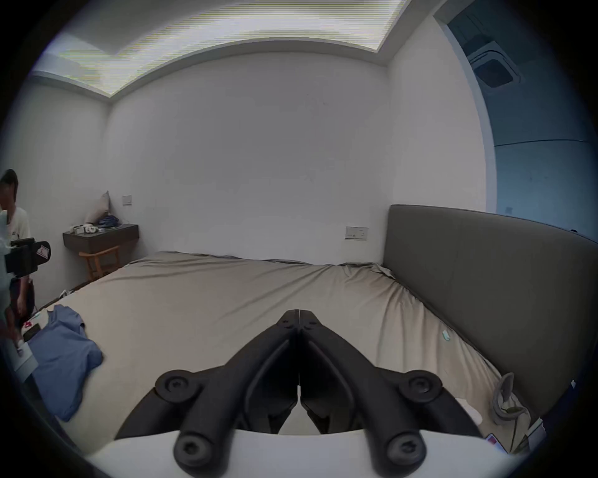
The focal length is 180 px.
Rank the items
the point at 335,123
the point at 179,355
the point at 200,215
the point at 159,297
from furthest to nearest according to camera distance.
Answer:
1. the point at 200,215
2. the point at 335,123
3. the point at 159,297
4. the point at 179,355

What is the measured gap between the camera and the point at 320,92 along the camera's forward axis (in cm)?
107.3

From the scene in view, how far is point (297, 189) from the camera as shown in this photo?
124.3 centimetres

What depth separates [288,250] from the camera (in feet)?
4.39

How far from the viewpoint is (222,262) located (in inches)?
48.26

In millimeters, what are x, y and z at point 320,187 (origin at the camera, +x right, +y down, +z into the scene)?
(155, -375, 1240)

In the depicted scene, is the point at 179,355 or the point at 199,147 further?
the point at 199,147

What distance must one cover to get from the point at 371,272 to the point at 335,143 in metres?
0.98

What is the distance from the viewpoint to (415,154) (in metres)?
0.99

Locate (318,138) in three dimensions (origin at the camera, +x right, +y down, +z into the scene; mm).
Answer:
(141, -744, 1162)

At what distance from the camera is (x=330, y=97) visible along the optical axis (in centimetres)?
108.5

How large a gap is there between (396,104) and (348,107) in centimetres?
45.1

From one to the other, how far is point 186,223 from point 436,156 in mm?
1864

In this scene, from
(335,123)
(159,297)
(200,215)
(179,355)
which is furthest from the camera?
(200,215)

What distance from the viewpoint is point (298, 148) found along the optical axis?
3.866 ft

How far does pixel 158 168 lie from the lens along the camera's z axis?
3.836ft

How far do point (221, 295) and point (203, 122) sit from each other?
1.33 m

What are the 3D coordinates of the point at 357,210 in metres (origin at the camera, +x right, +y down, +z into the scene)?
(0.442, -0.215, 1.276)

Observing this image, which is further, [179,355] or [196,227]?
[196,227]

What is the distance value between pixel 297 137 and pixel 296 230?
69.3 cm

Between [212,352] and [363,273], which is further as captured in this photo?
[363,273]

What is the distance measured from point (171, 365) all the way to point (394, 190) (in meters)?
1.63

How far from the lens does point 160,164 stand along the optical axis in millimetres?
1162
